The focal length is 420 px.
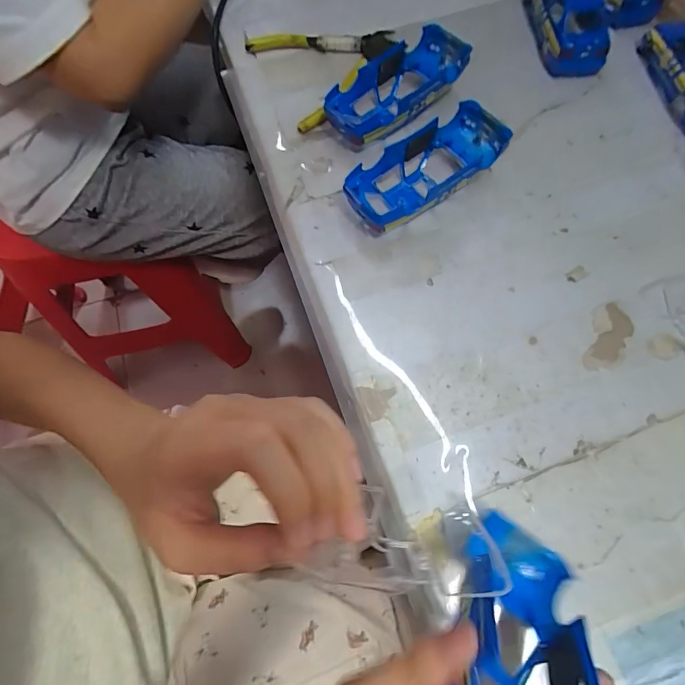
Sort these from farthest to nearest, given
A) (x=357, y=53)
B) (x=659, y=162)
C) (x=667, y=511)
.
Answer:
(x=357, y=53)
(x=659, y=162)
(x=667, y=511)

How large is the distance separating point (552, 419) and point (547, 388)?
0.020 meters

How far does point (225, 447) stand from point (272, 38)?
43.9 centimetres

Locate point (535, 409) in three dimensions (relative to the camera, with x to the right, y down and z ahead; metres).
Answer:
(0.125, 0.043, 0.271)

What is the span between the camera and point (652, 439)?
0.263m

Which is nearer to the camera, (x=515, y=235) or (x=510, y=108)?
(x=515, y=235)

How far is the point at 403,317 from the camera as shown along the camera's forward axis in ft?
0.990

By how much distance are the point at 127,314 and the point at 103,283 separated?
0.340ft

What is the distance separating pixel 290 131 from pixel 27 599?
415 millimetres

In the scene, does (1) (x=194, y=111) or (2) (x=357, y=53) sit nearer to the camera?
(2) (x=357, y=53)

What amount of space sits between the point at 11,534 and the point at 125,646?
11.6 centimetres

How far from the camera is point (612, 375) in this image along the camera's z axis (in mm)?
278

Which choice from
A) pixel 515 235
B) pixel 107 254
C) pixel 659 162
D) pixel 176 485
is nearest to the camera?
pixel 176 485

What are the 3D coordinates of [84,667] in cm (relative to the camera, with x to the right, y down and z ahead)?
(-18.7, 23.5, 30.3)

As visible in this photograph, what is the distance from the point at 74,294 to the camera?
1161mm

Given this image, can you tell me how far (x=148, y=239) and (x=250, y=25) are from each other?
1.002 ft

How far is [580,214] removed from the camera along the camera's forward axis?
13.24 inches

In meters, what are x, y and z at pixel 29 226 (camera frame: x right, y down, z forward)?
(-0.412, -0.153, 0.551)

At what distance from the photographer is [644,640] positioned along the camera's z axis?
22.1 centimetres

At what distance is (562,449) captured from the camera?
0.856 ft

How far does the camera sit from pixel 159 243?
2.008 feet

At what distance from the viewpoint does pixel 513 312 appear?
0.989 feet
